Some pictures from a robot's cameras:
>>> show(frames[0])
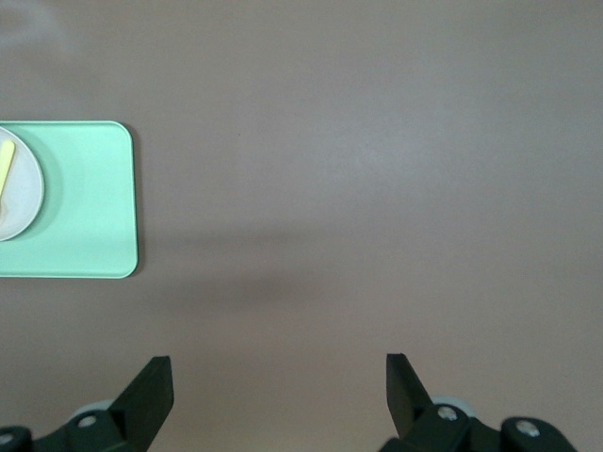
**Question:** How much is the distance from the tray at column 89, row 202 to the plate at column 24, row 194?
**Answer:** 113 mm

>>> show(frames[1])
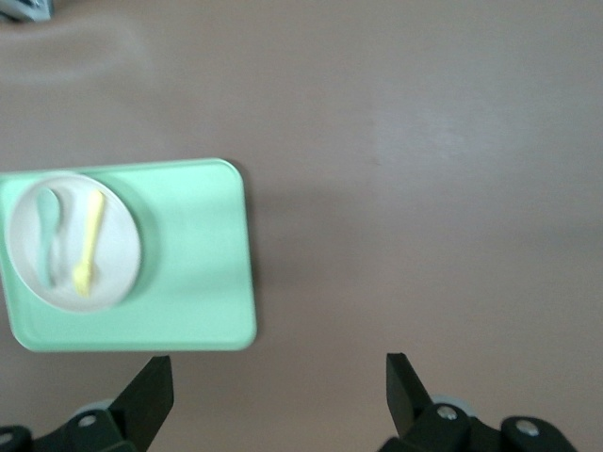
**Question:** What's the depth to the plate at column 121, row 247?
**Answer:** 512 mm

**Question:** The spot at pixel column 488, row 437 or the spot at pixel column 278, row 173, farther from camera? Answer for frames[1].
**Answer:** The spot at pixel column 278, row 173

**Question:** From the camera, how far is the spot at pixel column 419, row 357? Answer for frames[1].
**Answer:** 492 mm

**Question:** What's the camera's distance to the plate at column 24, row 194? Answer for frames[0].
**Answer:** 618 mm

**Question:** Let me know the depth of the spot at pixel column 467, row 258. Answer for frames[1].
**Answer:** 465 mm

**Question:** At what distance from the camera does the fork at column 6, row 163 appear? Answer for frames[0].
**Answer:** 606 mm

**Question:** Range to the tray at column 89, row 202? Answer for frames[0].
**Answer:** 618 mm

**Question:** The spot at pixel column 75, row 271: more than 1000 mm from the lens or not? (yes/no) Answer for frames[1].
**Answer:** No

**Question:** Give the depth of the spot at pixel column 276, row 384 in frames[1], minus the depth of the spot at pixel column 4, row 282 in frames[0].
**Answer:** -120 mm

